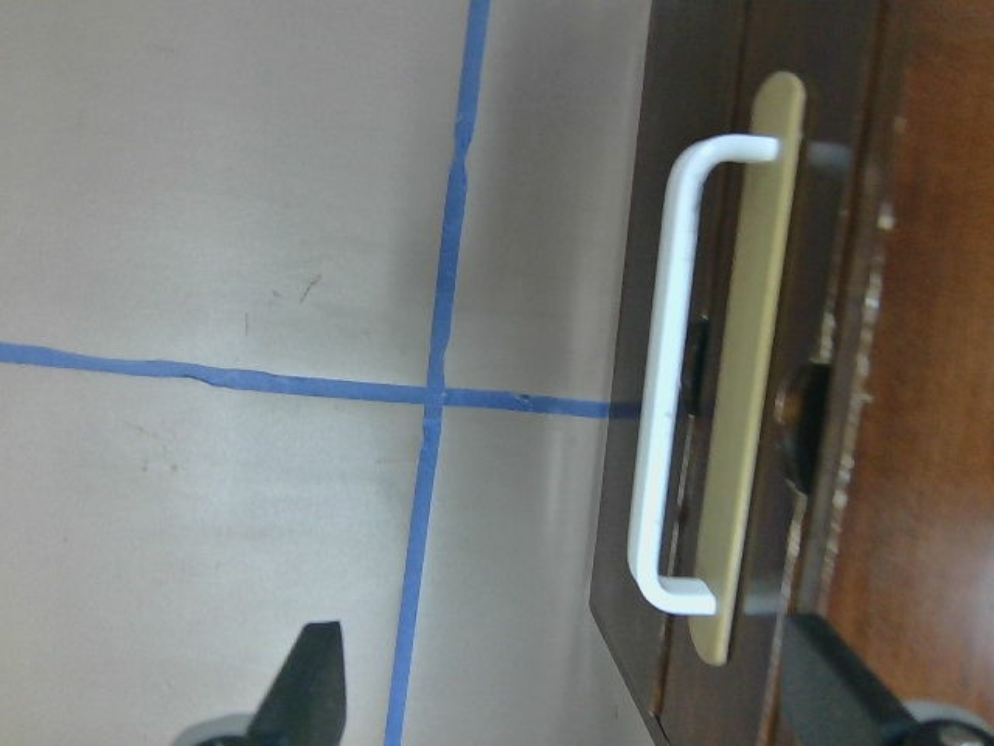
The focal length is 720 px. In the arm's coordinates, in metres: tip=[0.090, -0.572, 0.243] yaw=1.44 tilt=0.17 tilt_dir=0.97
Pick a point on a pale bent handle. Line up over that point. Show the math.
Pale bent handle: pixel (671, 594)
Where the gripper would land: (459, 397)
Error right in the picture ≈ 0.061 m
Error up in the picture ≈ -0.041 m
Picture right, in the arm's axes = (cos(yaw), sin(yaw)) = (cos(1.44), sin(1.44)) = (0.130, 0.991)
Picture up, in the arm's axes = (-sin(yaw), cos(yaw)) = (-0.991, 0.130)
Move = error right × picture right + error up × picture up = 0.061 × (0.130, 0.991) + (-0.041) × (-0.991, 0.130) = (0.049, 0.055) m
Target = tip + move = (0.090, -0.572) + (0.049, 0.055) = (0.139, -0.517) m
Distance to move = √(0.049² + 0.055²) = 0.074 m
Lined up already (within 0.02 m)? 0.074 ≥ 0.02, so no
